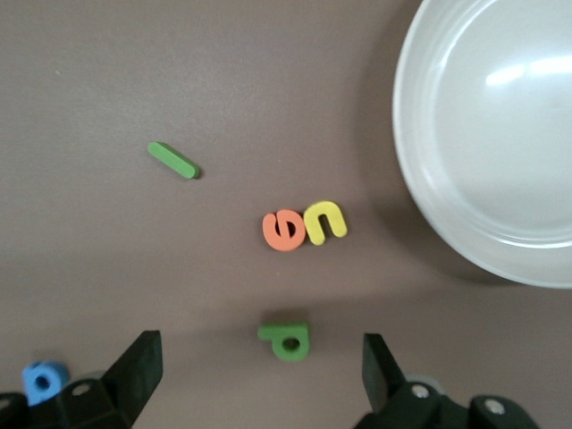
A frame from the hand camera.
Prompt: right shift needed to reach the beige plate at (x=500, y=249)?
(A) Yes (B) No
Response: A

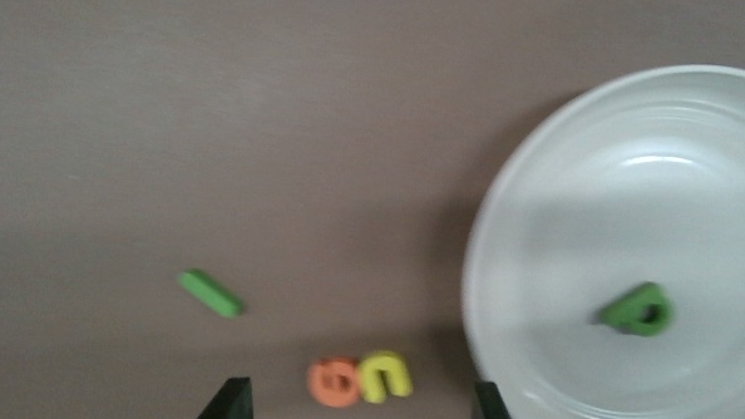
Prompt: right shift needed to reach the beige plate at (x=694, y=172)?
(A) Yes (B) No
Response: A

